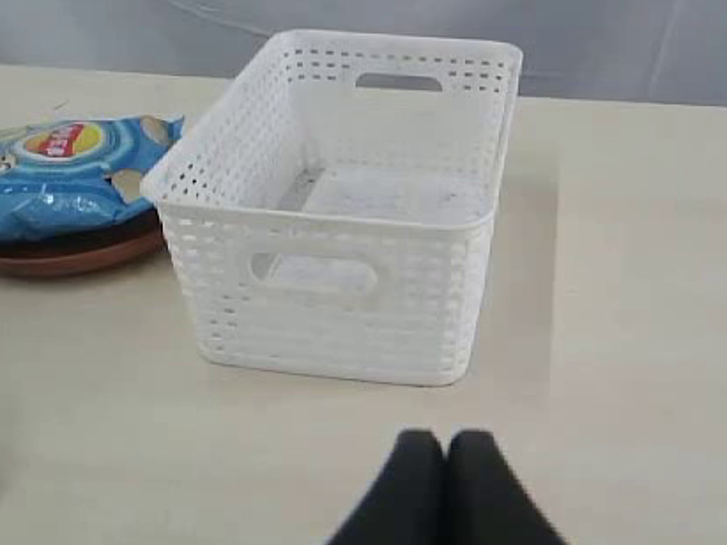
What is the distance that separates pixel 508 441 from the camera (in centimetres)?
36.3

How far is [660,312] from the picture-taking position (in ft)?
1.413

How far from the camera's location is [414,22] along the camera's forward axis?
0.976 meters

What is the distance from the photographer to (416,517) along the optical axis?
90mm

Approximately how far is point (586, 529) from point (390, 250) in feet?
0.424

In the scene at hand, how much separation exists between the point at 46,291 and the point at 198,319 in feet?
0.379

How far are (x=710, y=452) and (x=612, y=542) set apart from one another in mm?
66

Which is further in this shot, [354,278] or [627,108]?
[627,108]

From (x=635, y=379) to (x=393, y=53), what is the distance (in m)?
0.249

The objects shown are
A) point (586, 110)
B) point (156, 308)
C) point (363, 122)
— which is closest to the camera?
point (156, 308)

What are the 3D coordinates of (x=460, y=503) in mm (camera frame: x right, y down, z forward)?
(11, 25, 94)

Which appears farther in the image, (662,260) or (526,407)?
(662,260)

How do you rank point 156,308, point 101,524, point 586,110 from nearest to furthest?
point 101,524, point 156,308, point 586,110

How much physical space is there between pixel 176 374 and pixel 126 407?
0.027m

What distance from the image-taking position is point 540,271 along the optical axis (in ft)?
1.522

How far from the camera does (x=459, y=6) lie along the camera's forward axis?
95.2cm

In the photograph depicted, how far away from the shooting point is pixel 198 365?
16.24 inches

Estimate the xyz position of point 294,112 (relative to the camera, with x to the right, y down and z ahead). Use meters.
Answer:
(-0.043, -0.100, 0.549)

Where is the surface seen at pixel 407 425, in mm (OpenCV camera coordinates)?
(19, 66, 372)

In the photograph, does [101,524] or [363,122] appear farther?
[363,122]

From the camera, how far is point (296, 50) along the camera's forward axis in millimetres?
533

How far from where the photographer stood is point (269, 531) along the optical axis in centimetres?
33.0

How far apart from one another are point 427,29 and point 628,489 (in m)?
0.733
